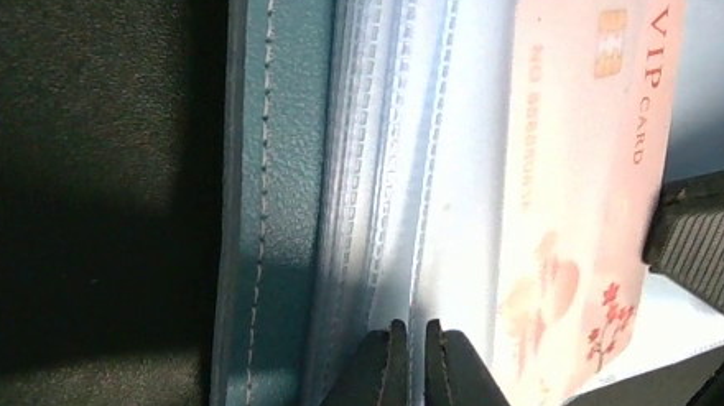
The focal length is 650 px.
In the end effector frame, what up/down move lines me up with the pink card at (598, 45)? Reply in plain English. -> You need 38 millimetres up.
Is the pink card located on the left relative to the gripper in this image? -> No
Determine if the end effector, advanced 60 millimetres along its pointing direction, would still be short of the pink card. -> No
